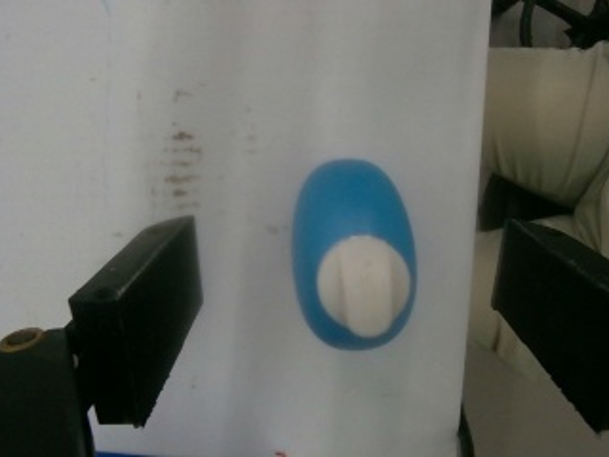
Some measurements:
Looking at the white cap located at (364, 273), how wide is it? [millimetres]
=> About 31 millimetres.
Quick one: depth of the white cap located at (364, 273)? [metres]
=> About 0.138 metres.
